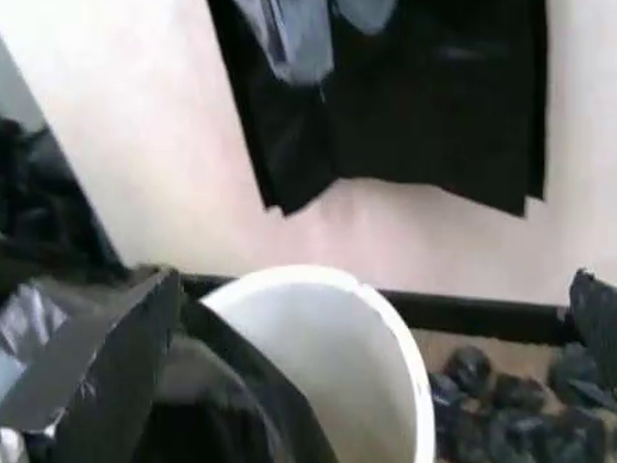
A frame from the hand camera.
What is the depth value of the point at (x=527, y=94)? Round it.
37 cm

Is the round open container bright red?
No, it's white.

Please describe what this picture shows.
A robot or gripper camera looks down on a round, white, open container, with black plastic sheets or bags on a pale surface and crumpled dark bundles on the floor nearby.

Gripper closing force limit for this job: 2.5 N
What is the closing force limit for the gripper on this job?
The gripper's closing force limit is 2.5 N.

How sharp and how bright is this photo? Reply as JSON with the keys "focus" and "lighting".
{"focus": "blurry", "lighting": "bright"}

Depth to the bin seen at (x=370, y=372), please. Round it.
38 cm

